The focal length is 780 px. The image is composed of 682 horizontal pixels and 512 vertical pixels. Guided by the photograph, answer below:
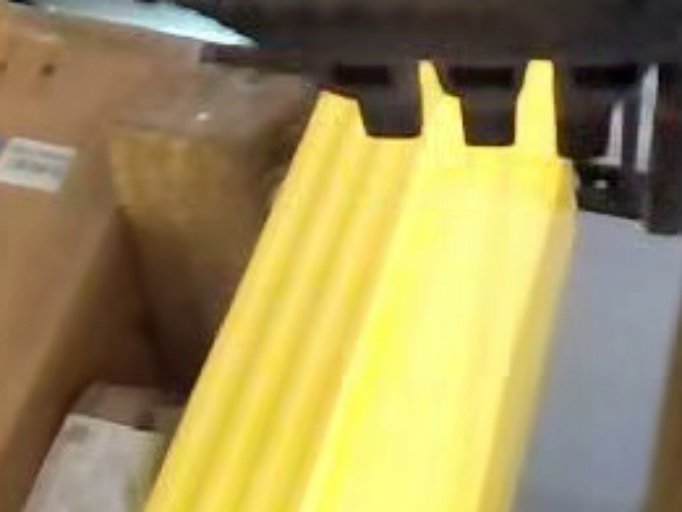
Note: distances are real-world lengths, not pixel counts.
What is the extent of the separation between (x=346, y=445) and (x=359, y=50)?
18.4cm

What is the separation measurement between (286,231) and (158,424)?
0.804ft

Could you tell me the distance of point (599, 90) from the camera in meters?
0.095

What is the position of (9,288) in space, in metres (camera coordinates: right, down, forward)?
(-0.177, 0.017, 0.506)

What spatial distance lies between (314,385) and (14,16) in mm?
425

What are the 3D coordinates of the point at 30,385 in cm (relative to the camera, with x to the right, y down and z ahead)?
(-15.8, 6.8, 48.3)

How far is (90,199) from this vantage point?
50.5 cm

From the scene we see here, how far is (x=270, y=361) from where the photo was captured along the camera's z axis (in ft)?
0.823

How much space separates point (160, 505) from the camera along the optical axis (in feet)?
0.829

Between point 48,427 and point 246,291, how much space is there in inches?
10.78

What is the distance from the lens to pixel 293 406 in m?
0.242

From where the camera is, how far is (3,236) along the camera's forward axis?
51.7cm

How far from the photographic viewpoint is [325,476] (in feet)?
0.767

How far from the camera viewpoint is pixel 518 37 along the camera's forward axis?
0.067 m

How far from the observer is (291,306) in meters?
0.254

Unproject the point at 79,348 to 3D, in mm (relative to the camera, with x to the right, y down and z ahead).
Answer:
(-139, 51, 498)
